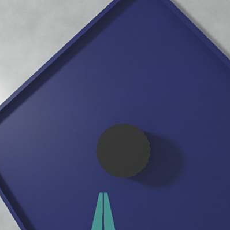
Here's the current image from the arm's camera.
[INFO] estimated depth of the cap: 227 mm
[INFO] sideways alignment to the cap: 22 mm to the right
